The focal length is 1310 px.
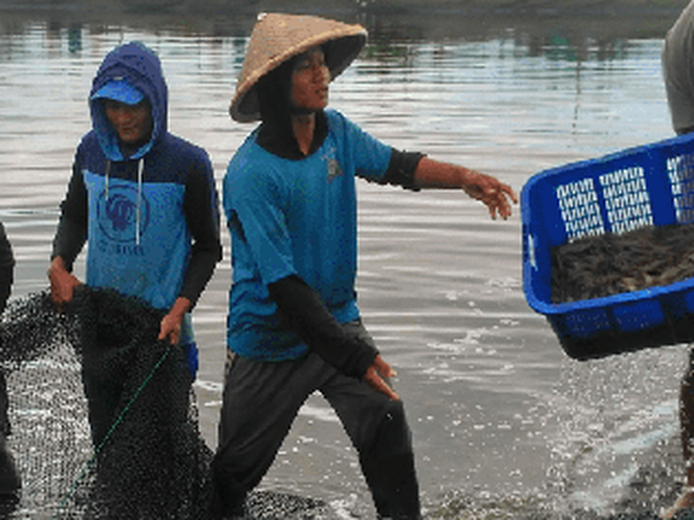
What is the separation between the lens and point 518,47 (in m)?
36.4

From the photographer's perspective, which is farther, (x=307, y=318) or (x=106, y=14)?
(x=106, y=14)

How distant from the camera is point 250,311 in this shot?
4.82m

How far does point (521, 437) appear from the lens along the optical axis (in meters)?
6.99

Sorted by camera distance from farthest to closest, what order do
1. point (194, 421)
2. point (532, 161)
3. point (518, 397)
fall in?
1. point (532, 161)
2. point (518, 397)
3. point (194, 421)

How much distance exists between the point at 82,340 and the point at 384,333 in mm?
3997

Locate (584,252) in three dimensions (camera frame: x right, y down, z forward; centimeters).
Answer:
(84, -3, 467)

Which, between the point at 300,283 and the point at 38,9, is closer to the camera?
the point at 300,283

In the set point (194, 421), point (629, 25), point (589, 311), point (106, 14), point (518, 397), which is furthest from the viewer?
point (106, 14)

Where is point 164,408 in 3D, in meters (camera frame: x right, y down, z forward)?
(-0.66, 0.53, 4.67)

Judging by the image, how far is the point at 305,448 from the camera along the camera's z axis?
6806 mm

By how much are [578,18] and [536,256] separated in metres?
46.9

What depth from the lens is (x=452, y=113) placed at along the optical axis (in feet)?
66.1

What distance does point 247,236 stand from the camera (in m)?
4.55

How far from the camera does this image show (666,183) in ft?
15.9

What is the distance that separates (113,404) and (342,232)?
3.51 feet

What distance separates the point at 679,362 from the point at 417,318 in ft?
5.91

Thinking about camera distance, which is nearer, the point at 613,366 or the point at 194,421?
the point at 194,421

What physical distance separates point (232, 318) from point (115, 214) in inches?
23.6

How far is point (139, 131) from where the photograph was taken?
490 centimetres

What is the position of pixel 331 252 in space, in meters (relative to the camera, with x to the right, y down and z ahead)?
(-0.06, -0.03, 4.76)

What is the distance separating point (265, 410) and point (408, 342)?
3774 millimetres

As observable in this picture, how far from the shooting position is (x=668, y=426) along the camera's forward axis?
6.98 meters
